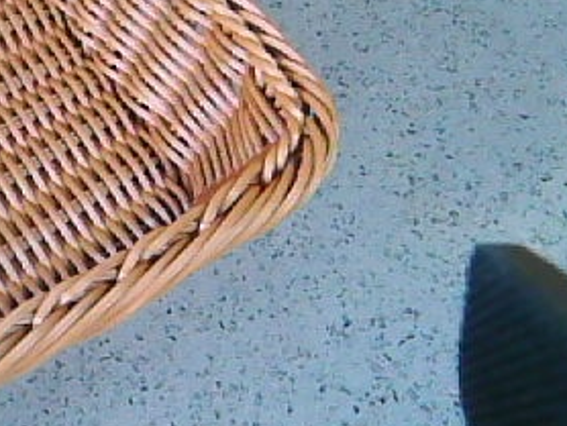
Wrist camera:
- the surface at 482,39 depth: 38.2 centimetres
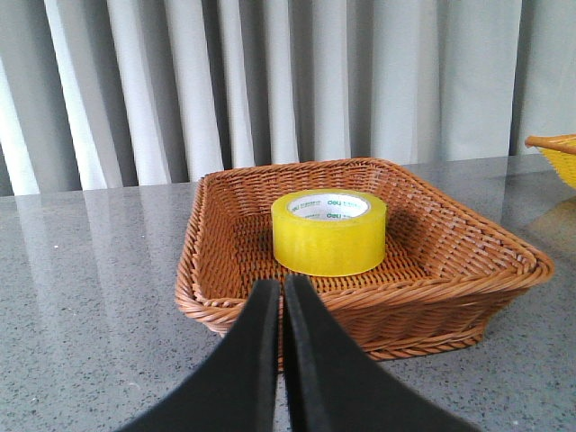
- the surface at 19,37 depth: 65.7 centimetres
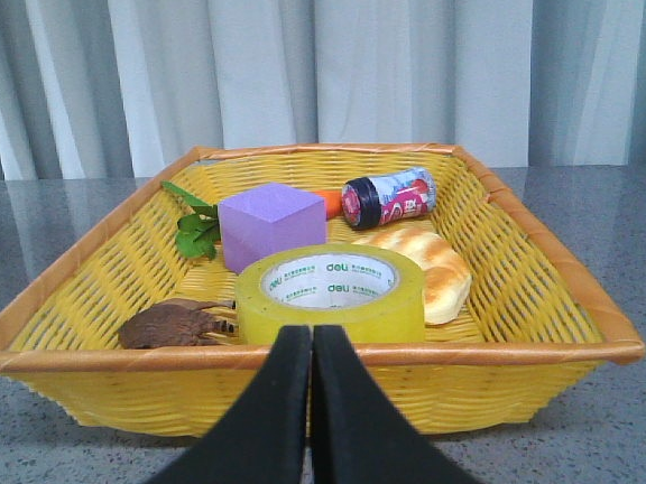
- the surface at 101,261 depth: 33.9 centimetres
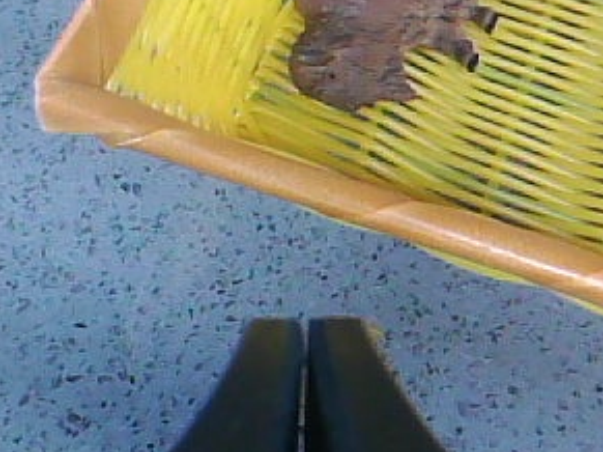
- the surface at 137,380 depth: 27.8 centimetres
